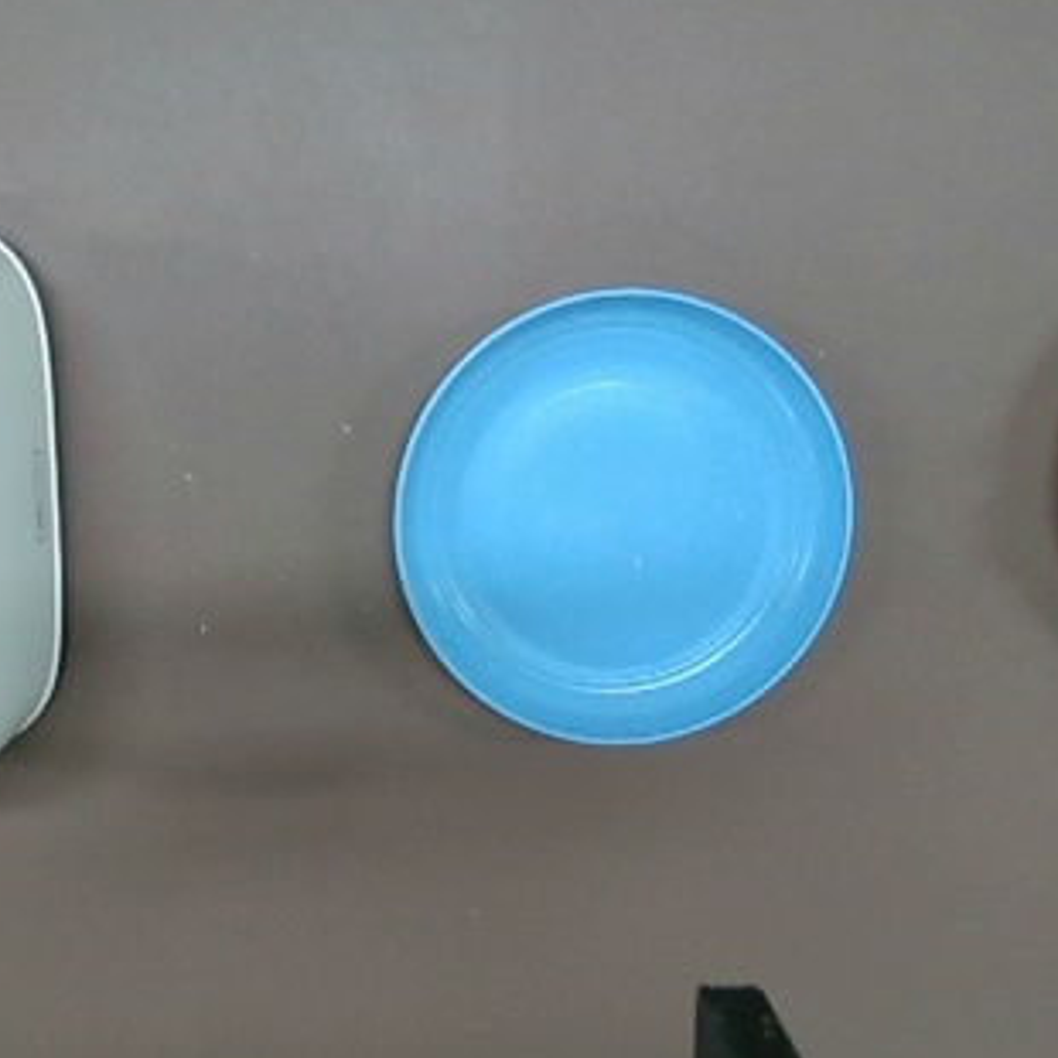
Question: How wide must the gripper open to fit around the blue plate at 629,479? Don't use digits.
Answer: eight inches

